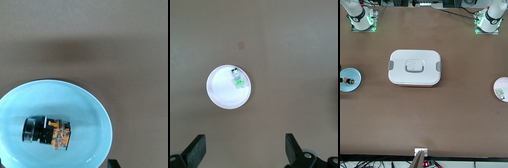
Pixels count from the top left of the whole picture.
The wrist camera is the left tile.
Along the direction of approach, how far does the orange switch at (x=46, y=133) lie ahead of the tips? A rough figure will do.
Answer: ~0.09 m
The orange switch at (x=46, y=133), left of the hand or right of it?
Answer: left
